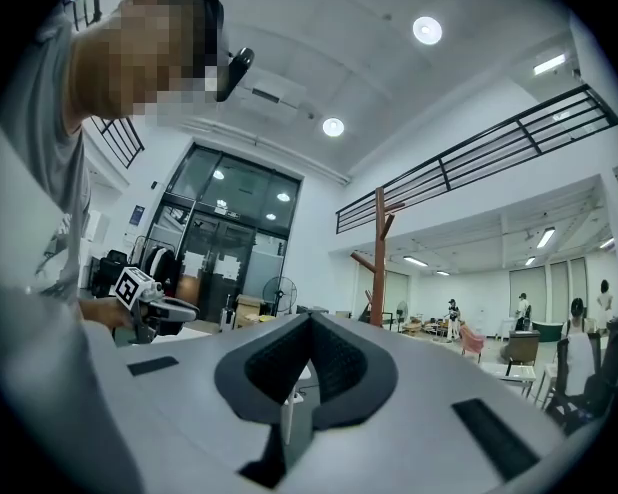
The scene depth at the spot at pixel <207, 216> is 3.4 meters.
Measured from the camera, the spot at pixel <175, 281> is 2.8 meters away.
Taking depth into account, the spot at pixel <207, 216> and the spot at pixel <373, 218> are 4.0 meters apart.
